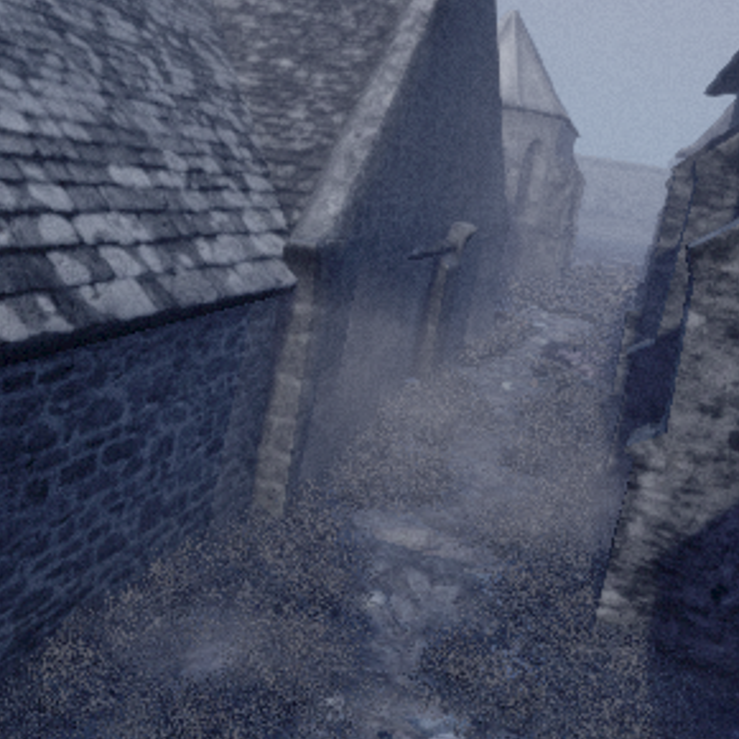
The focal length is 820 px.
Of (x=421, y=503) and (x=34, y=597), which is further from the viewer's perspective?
(x=421, y=503)

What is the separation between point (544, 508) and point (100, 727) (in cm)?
559

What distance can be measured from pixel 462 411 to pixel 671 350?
4186 mm

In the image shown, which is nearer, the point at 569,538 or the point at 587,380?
the point at 569,538

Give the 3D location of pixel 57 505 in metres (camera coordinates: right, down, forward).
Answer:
(-2.18, 0.92, 6.03)

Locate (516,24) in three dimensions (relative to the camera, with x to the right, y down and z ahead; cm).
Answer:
(685, -1613, 3604)

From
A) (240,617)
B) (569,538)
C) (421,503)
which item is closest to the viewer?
(240,617)

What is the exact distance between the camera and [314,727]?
21.0 feet

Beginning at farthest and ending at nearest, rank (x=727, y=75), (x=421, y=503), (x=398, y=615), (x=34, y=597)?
1. (x=727, y=75)
2. (x=421, y=503)
3. (x=398, y=615)
4. (x=34, y=597)

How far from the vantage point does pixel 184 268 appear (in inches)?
273

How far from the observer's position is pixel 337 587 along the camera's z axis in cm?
780

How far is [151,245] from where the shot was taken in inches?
265

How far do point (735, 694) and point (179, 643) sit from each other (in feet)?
16.1

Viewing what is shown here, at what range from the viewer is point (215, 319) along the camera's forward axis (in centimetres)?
762

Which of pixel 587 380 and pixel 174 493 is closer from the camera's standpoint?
pixel 174 493

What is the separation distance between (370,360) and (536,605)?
476 cm

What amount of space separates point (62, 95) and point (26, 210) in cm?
181

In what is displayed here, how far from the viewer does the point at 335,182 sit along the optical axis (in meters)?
9.39

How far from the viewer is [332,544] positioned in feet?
28.8

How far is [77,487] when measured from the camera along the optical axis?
6.21 meters

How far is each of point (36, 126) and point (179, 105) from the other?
2.78 meters

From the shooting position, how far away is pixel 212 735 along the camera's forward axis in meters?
5.92

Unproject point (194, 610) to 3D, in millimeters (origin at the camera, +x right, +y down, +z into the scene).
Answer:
(-1441, 1973, 7217)
